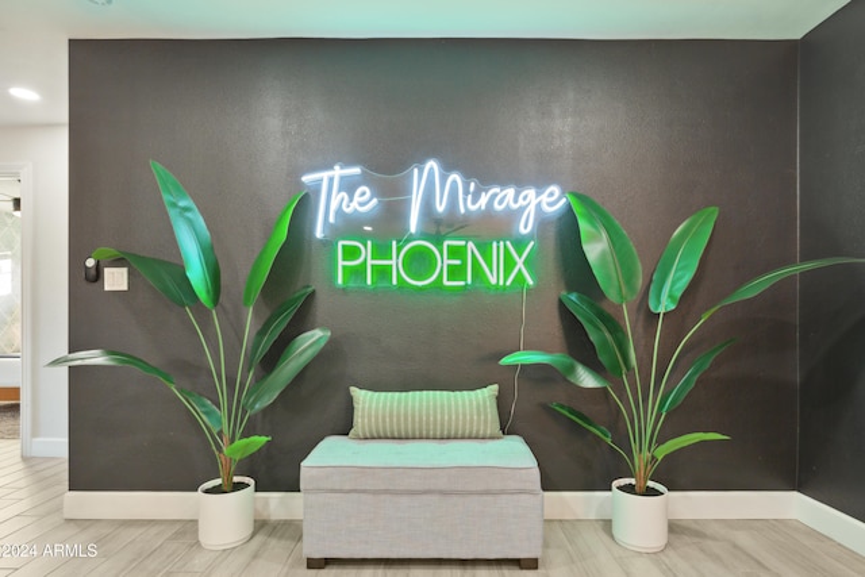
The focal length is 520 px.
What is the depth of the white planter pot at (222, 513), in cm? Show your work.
Edges: (218, 478), (218, 550)
Real size ~ 33.2 cm
Apparent size = 550 - 478 = 72 px
Depth = focal length * real size / apparent size = 520 * 33.2 / 72 = 239.8 cm
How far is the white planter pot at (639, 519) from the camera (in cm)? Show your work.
Edges: (633, 478), (633, 550)
Real size ~ 32.7 cm
Apparent size = 550 - 478 = 72 px
Depth = focal length * real size / apparent size = 520 * 32.7 / 72 = 236.2 cm
